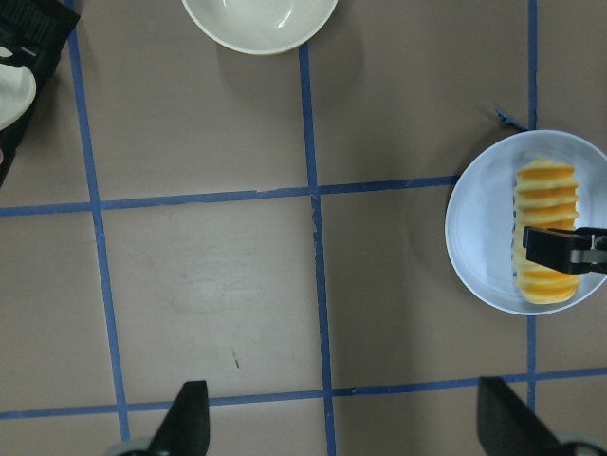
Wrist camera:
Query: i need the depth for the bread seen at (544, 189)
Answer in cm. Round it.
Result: 44 cm
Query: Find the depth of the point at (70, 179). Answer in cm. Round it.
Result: 48 cm
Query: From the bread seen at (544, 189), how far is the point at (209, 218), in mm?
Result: 352 mm
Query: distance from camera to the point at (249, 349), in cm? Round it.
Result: 51 cm
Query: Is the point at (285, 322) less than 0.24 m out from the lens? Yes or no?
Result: no
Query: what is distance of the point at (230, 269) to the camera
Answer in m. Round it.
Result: 0.49 m
